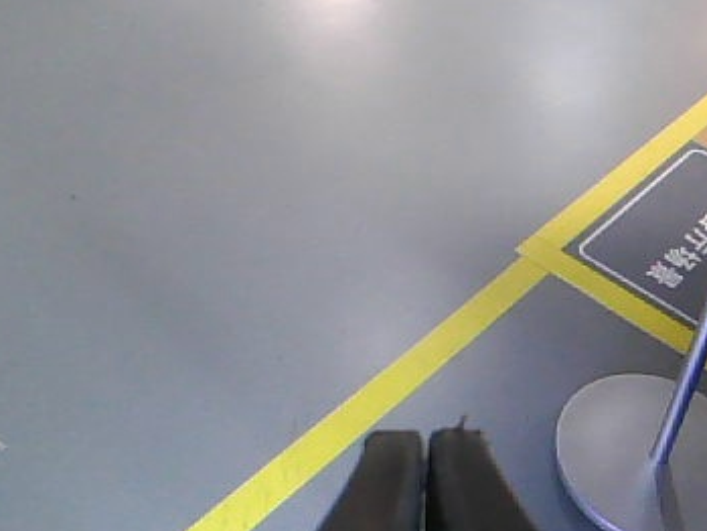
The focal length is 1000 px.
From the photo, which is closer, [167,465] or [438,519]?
[438,519]

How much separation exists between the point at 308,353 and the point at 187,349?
0.17 meters

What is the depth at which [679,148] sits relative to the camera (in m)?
1.81

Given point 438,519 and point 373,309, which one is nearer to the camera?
point 438,519

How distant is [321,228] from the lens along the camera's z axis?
1615 millimetres

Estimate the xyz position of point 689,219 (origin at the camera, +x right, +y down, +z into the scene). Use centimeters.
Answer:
(56.7, -7.7, 166.1)

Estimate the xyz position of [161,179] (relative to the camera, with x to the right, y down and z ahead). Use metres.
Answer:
(-0.314, -0.142, 1.683)

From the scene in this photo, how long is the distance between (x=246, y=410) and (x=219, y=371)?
76mm

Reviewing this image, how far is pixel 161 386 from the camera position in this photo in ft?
4.47

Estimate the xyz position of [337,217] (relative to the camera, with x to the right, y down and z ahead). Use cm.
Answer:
(-2.6, -7.7, 163.4)

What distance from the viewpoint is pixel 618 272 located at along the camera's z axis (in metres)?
1.56

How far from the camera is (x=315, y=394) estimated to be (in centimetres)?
136.3

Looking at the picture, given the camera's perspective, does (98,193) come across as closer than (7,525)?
No

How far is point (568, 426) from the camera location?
4.230 feet

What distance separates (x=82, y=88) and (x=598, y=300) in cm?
100.2

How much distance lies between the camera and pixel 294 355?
4.636 ft

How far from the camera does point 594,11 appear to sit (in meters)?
2.19

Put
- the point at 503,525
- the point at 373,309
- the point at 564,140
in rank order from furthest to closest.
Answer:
the point at 564,140, the point at 373,309, the point at 503,525

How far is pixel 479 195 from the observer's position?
169.6cm

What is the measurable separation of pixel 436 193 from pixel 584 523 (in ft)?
2.18

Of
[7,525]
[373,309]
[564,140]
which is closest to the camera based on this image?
[7,525]

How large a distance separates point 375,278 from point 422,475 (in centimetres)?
143.1

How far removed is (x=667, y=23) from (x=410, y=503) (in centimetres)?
223.8
